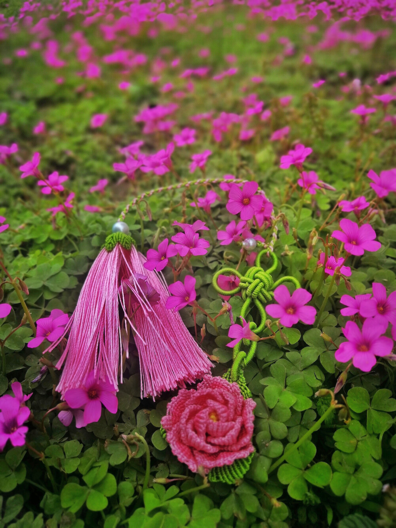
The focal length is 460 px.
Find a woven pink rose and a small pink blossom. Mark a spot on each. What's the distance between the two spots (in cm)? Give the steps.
Woven pink rose: at (210, 424), depth ~ 22.0 cm
Small pink blossom: at (93, 397), depth ~ 22.8 cm
Gap in the image plane ~ 5.9 cm
Depth gap = 22.8 - 22.0 = 0.8 cm
Straight-line distance = sqrt(gap in the image plane**2 + depth gap**2) = sqrt(5.9**2 + 0.8**2) = 6.0 cm
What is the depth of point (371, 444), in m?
0.232
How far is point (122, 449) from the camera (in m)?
0.239
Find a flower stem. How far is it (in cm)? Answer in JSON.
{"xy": [302, 439], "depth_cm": 22.6}
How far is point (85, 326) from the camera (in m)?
0.254
